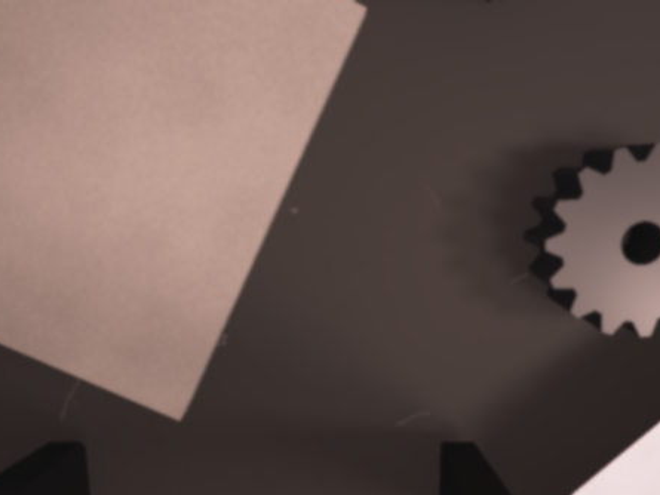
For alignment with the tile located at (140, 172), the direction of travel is left.
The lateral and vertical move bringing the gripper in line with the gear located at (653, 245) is 7.4 cm right and 5.0 cm up.
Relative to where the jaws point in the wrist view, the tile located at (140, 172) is 6.3 cm up.
